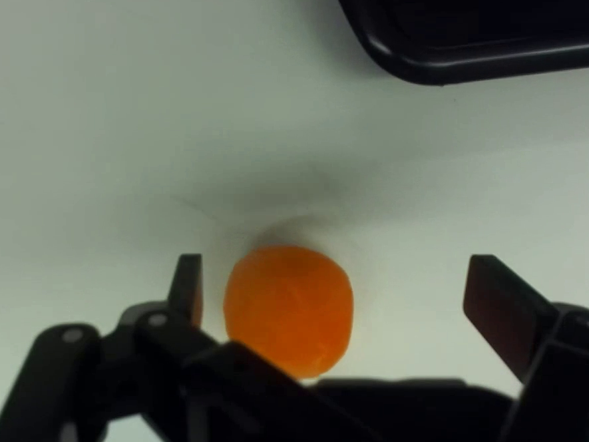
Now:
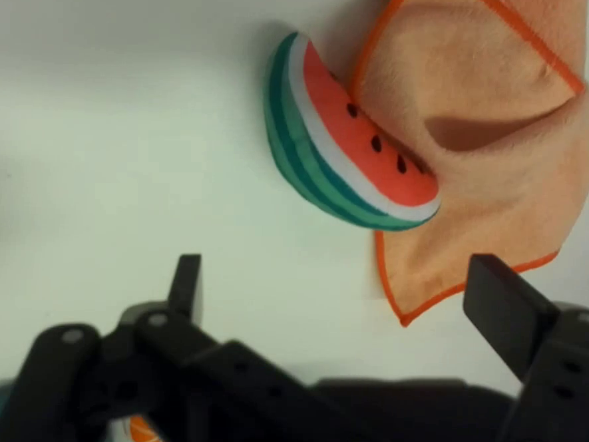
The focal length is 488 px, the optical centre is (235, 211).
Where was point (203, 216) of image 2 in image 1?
out of view
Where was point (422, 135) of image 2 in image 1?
out of view
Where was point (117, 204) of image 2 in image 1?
out of view
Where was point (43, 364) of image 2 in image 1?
on the gripper
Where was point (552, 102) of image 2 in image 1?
out of view
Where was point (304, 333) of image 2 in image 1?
out of view
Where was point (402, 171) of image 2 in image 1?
out of view
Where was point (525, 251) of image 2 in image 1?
out of view
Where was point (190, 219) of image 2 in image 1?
out of view
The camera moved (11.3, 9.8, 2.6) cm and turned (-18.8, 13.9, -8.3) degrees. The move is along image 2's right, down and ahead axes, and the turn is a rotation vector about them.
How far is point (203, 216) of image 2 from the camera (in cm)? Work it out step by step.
Same point in image 1: out of view, so can't triangulate
Estimated depth ≈ 30.3 cm
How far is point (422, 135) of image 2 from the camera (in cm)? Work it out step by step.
Same point in image 1: out of view, so can't triangulate
Estimated depth ≈ 25.0 cm
